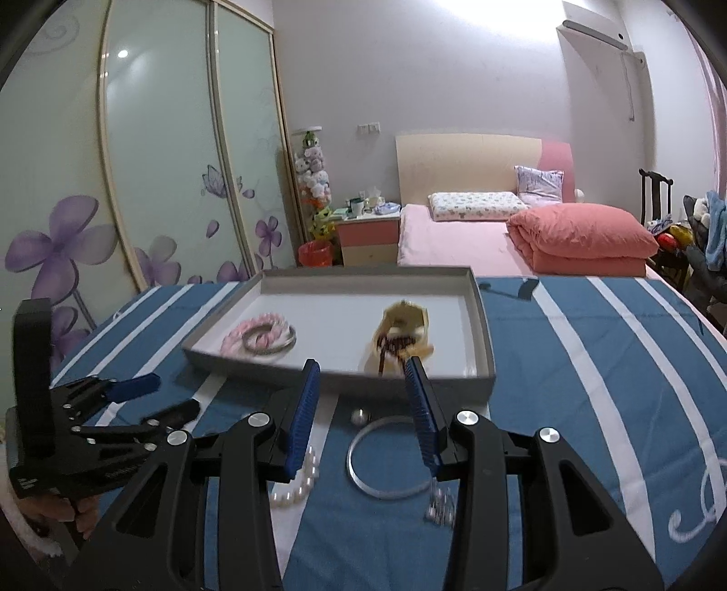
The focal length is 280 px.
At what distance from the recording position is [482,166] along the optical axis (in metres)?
1.82

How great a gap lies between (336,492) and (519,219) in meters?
1.38

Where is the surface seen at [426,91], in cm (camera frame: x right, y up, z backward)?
(47.9, 153.5, -167.3)

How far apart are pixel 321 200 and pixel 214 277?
3.466 ft

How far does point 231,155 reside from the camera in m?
1.35

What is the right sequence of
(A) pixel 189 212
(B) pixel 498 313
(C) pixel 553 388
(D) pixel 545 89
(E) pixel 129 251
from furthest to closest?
(D) pixel 545 89 → (A) pixel 189 212 → (E) pixel 129 251 → (B) pixel 498 313 → (C) pixel 553 388

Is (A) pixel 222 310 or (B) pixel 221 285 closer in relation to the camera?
(A) pixel 222 310

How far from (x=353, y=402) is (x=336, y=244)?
1981mm

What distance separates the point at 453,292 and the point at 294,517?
32.0 centimetres

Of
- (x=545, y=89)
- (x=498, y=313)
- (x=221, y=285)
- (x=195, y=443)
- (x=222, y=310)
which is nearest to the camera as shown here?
(x=195, y=443)

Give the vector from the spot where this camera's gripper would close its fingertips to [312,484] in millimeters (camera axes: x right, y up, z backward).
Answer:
(-36, -96, -32)

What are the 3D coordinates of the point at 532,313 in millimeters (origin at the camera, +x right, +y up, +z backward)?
(211, -22, -306)

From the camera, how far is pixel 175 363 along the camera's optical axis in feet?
0.97

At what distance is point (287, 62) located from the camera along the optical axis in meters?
1.67

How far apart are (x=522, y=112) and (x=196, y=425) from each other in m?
2.50

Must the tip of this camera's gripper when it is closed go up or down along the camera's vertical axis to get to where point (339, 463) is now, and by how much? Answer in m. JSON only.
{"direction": "down", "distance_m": 0.087}

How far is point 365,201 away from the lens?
205.2cm

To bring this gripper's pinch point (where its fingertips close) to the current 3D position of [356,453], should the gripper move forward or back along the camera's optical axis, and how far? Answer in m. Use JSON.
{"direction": "forward", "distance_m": 0.056}

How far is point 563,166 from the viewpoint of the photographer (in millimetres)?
1632

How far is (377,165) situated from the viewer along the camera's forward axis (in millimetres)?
2028

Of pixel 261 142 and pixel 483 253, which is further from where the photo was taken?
pixel 261 142

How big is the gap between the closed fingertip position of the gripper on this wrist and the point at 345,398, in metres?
0.12

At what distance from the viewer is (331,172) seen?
210.8 centimetres

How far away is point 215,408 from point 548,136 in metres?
2.54

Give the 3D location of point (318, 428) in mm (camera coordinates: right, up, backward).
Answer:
(-37, -109, -210)

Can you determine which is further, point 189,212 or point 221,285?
point 189,212

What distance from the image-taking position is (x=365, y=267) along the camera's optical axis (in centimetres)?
40.2
